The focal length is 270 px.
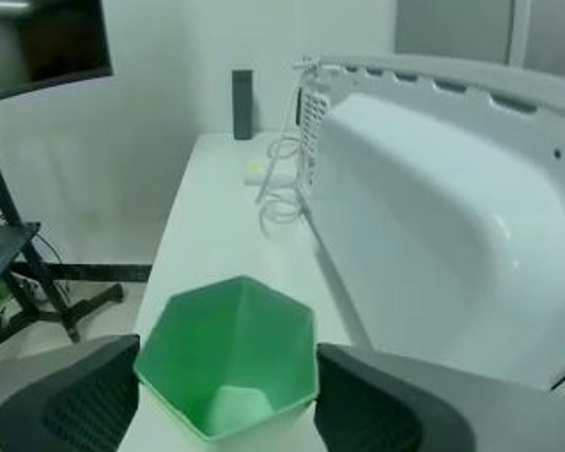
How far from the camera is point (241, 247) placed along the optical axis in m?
0.390

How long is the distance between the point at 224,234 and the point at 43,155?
40.63 inches

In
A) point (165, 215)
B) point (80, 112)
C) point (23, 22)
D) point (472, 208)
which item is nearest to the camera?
point (472, 208)

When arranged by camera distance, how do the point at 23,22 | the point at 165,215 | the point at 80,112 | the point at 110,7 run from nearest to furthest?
the point at 23,22 < the point at 110,7 < the point at 80,112 < the point at 165,215

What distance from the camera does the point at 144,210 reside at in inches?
40.97

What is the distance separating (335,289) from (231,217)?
8.61 inches

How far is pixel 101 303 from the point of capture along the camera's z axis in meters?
1.036

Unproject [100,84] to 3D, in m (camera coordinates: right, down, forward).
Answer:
(-0.633, -0.511, 0.732)

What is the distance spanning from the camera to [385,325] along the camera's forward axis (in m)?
0.199

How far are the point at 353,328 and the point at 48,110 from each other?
1.198 meters

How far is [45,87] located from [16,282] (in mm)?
932

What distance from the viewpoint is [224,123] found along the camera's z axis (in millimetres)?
900

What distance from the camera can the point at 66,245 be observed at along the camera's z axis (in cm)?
107.9

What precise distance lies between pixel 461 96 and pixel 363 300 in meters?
0.174

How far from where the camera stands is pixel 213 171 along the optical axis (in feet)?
2.035

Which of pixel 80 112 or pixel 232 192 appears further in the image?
pixel 80 112

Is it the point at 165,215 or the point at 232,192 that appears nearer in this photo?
the point at 232,192

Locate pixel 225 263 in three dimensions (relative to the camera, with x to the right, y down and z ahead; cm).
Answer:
(-7.7, 5.2, 35.9)

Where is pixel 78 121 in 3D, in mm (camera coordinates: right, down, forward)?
(-760, -400, 782)

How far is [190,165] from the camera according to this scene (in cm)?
64.7

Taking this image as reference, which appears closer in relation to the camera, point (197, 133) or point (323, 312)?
point (323, 312)

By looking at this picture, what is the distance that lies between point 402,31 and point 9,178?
5.705 ft

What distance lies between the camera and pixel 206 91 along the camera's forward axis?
32.55 inches
